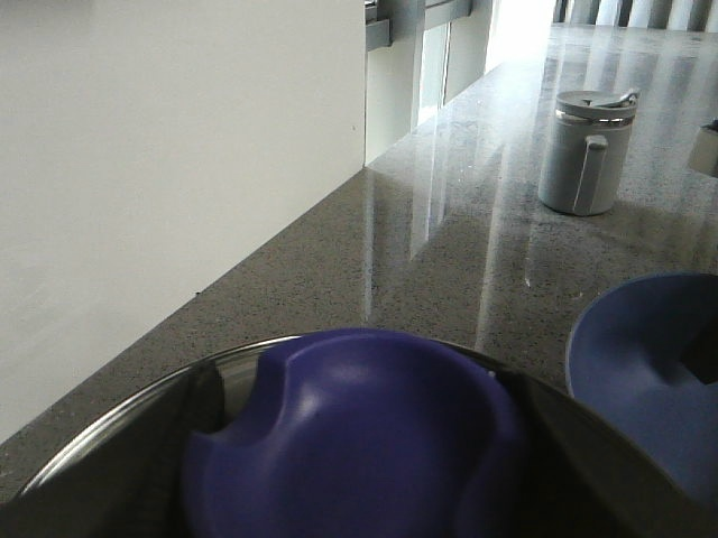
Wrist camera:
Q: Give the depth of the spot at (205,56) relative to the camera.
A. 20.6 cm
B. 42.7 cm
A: B. 42.7 cm
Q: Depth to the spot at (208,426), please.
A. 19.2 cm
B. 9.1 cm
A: B. 9.1 cm
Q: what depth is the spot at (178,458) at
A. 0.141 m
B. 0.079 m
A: B. 0.079 m
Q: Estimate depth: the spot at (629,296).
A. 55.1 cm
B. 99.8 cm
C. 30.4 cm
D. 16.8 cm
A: C. 30.4 cm
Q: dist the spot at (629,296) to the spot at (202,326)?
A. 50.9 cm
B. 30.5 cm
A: B. 30.5 cm
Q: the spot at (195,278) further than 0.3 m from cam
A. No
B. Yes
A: B. Yes
